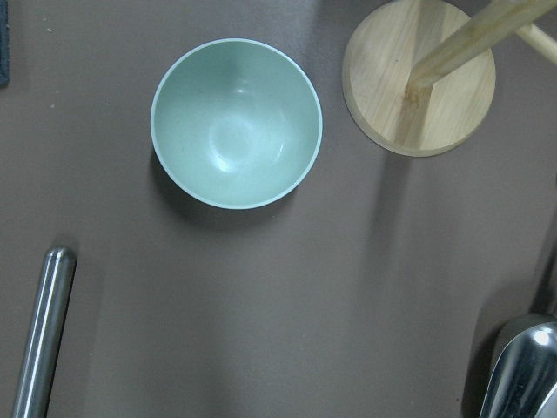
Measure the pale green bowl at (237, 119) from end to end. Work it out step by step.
Physical span ≈ 13.3 cm
Opposite edges: (150, 124), (321, 124)
Apparent span = 321 − 150 = 171 px
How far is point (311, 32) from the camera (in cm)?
37.6
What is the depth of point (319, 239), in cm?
37.7
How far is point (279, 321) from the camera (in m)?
0.373
